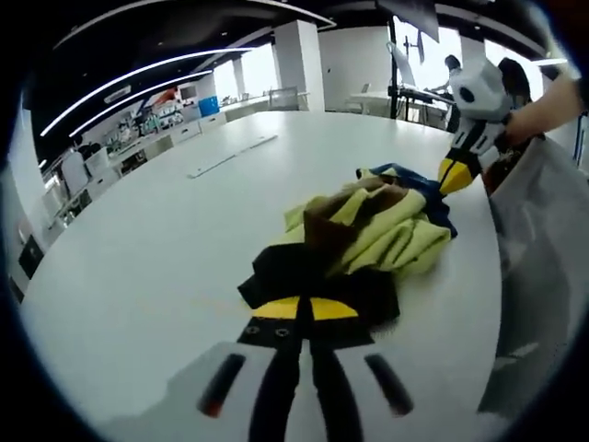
<question>Say whether point [412, 327] sits closer to the lens than point [262, 195] does. Write 1 for yes and 0 for no.</question>
<answer>1</answer>
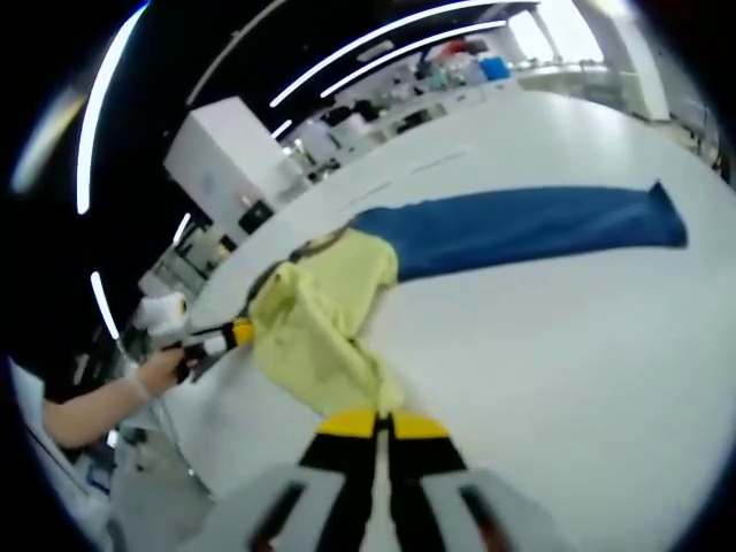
<question>Say whether point [480, 390] sits closer to the lens than point [531, 430] does. Write 1 for yes and 0 for no.</question>
<answer>0</answer>
